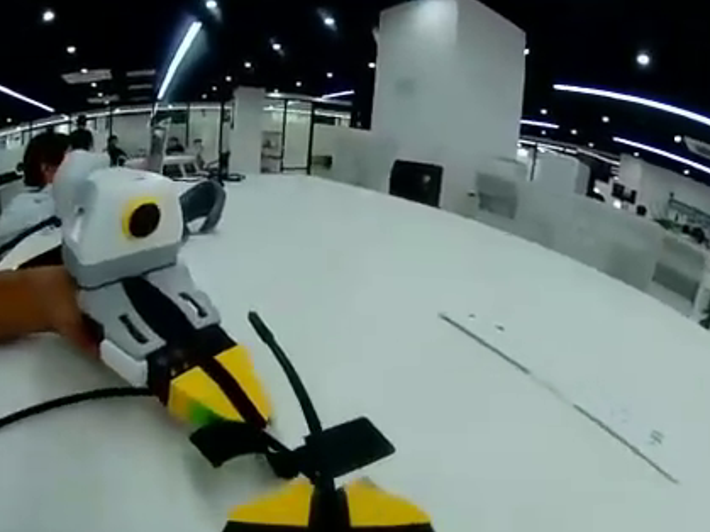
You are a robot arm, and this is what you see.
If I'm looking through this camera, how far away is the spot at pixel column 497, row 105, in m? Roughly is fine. 2.88 m
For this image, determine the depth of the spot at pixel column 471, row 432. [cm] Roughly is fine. 21 cm
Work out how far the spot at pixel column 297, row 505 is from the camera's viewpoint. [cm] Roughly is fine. 8 cm
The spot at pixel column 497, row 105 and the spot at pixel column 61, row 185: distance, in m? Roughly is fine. 3.42 m
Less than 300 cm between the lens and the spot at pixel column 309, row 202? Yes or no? yes
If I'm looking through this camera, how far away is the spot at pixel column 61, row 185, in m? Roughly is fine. 0.16 m
